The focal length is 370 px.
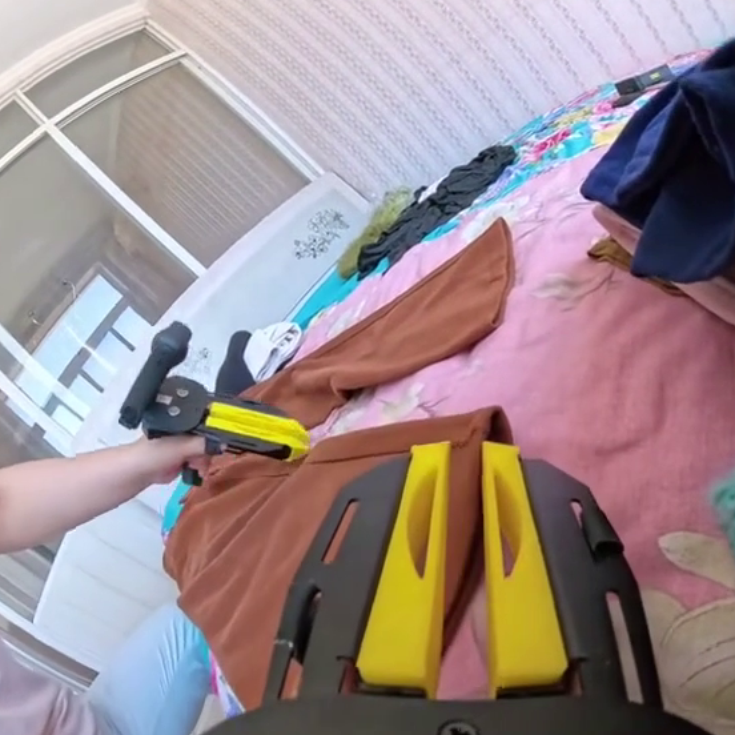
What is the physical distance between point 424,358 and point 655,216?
0.215 m

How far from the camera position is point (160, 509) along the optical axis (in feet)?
3.830

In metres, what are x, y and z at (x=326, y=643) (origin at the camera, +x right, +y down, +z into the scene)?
(-0.010, 0.049, 0.057)

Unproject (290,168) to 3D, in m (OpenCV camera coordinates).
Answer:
(-0.447, -1.061, 1.918)

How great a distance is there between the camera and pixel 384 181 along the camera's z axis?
1.765m

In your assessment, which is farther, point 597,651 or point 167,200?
point 167,200

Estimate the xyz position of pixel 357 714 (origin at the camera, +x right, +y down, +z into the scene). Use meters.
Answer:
(-0.005, 0.049, 0.040)

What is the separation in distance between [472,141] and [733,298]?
5.262 ft

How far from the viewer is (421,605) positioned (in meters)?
0.062

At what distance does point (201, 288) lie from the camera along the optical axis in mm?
1437

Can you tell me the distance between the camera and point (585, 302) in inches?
7.86

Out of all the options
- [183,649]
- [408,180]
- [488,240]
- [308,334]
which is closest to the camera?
[488,240]

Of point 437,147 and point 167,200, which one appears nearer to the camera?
point 437,147

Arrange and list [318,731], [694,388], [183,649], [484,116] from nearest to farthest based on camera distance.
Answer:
[318,731] → [694,388] → [183,649] → [484,116]

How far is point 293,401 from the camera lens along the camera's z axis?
1.840ft

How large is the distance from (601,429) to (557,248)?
202 mm

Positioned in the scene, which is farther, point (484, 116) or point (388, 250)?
point (484, 116)

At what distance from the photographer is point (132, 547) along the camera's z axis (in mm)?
1172

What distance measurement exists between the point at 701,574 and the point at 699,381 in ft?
0.251

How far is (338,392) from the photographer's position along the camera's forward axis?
1.262 ft

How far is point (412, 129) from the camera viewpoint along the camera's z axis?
1.495m

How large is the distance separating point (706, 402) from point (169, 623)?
74.0 cm

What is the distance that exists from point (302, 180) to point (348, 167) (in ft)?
0.920
